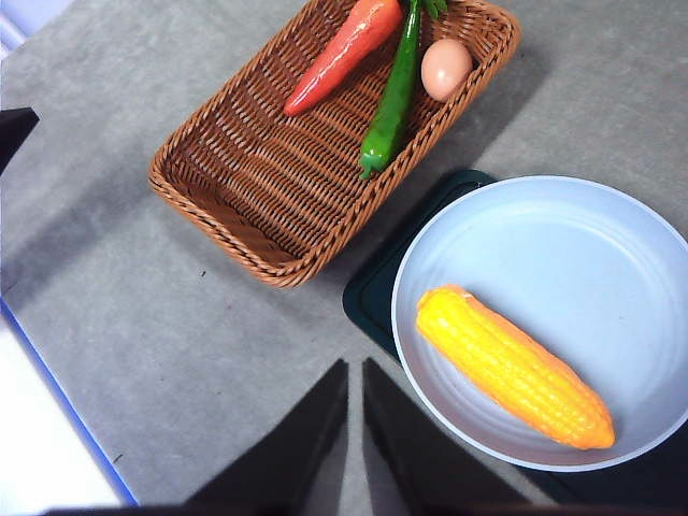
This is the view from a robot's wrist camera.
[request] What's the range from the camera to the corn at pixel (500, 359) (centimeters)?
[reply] 29.5 cm
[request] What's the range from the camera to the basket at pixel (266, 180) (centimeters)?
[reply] 44.3 cm
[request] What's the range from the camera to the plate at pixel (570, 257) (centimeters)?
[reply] 35.0 cm
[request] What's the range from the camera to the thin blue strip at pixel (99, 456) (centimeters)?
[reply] 38.1 cm
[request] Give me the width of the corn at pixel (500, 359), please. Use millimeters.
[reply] 44 mm
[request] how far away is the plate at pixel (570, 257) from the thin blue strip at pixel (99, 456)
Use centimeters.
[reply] 38.9 cm
